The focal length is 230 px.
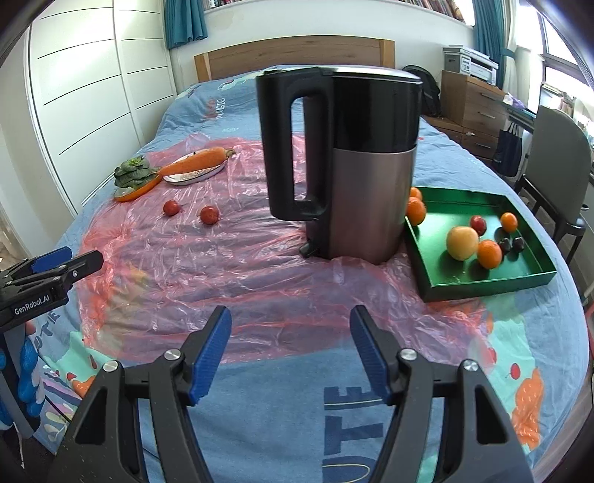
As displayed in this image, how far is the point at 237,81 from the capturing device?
3.492 ft

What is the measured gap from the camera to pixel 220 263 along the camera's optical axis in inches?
12.21

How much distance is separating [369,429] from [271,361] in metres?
0.12

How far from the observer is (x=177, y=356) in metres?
0.07

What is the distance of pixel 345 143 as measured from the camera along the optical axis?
191 millimetres

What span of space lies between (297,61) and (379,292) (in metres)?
1.77

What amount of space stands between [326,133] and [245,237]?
201 millimetres

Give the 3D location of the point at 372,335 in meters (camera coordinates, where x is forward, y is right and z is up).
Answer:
(0.087, 0.035, -0.036)

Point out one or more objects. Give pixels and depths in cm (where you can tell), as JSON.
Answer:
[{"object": "yellow fruit", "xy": [462, 243], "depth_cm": 24.6}, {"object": "green tray", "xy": [483, 286], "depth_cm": 20.8}, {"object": "chair", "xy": [553, 156]}]

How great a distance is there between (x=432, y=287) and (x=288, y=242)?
7.90 inches

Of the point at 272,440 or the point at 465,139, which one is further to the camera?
the point at 465,139

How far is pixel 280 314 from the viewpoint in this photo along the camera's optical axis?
0.24m

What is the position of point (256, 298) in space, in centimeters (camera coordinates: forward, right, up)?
(25.9, -3.9, -5.7)

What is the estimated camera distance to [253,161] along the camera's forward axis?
521mm

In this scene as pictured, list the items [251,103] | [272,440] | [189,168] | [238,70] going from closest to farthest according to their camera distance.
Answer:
[272,440] → [189,168] → [251,103] → [238,70]

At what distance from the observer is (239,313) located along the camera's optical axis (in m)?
0.25

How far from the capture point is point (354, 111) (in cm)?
16.6

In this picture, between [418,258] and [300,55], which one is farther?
[300,55]
